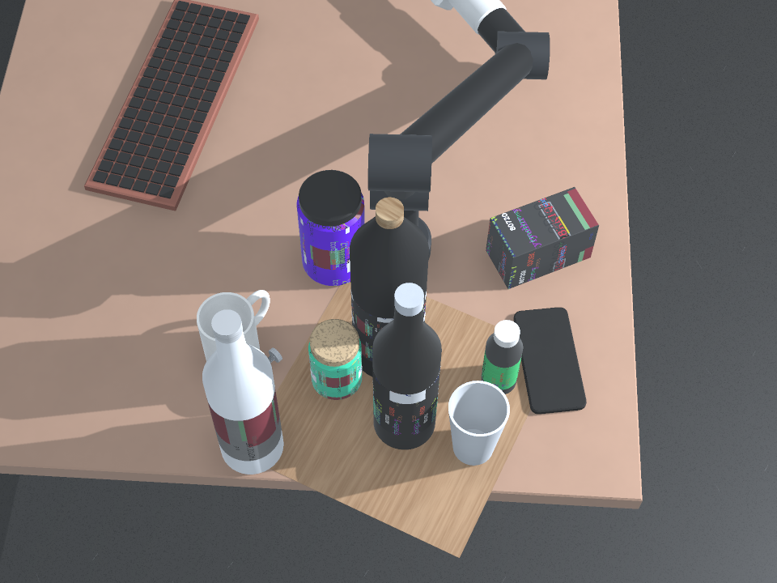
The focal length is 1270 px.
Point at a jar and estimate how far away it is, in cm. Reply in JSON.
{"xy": [329, 224], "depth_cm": 152.9}
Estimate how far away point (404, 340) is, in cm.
134.3
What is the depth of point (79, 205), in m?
1.715
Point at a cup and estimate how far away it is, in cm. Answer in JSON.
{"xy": [477, 417], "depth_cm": 152.2}
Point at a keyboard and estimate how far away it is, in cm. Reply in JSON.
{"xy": [172, 104], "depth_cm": 178.6}
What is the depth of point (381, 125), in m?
1.789
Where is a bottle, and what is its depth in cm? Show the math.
Pixel: (405, 373)
Opposite edges: (373, 366), (439, 366)
Size in pixels = 439 − 373 = 66 px
Physical size ≈ 7.2 cm
Depth = focal length × physical size / size in pixels = 1270 × 7.2 / 66 = 138.5 cm
